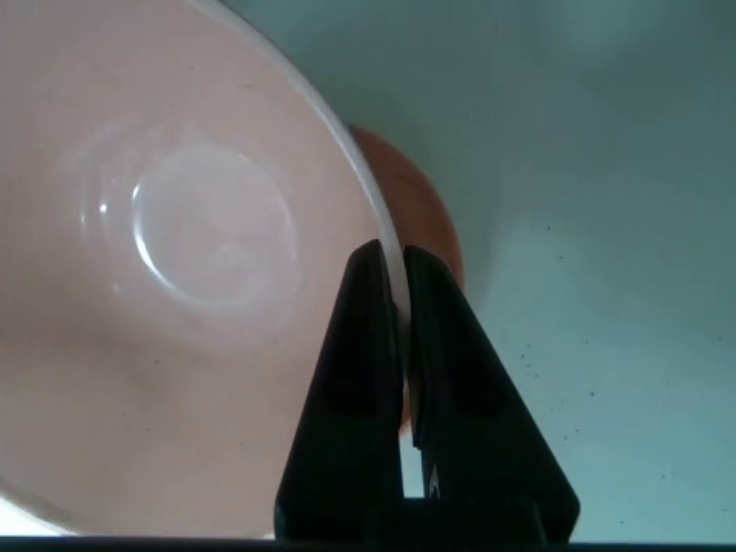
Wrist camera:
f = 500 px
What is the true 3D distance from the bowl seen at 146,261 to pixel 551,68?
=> 0.203 meters
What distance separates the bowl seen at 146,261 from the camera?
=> 0.167 meters
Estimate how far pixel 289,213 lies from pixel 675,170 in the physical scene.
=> 0.183 meters
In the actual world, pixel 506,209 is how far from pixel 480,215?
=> 0.012 meters
